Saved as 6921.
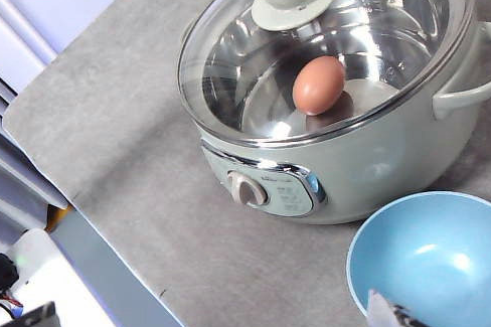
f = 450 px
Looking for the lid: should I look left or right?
Right
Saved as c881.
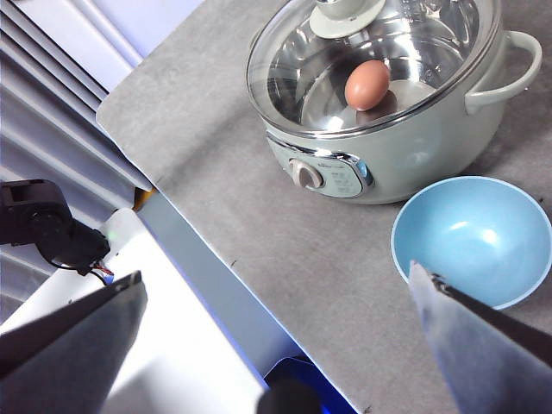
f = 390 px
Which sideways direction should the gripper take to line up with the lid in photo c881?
Right
